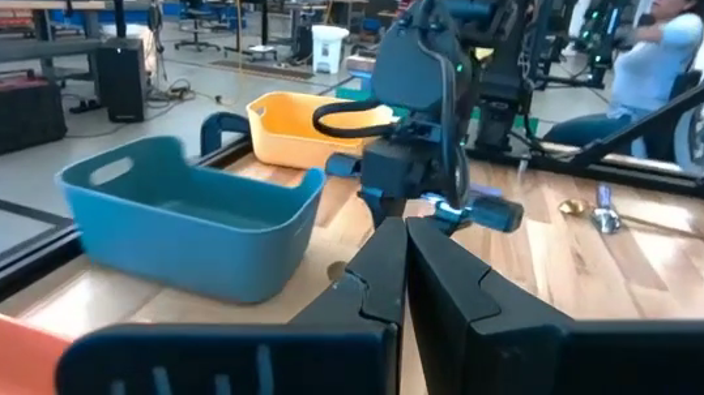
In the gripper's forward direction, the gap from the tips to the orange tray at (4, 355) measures 9cm.
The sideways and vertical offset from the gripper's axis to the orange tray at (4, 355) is 22cm left and 13cm down.
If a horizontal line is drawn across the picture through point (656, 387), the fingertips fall above it.
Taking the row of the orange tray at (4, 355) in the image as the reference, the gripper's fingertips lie above it.
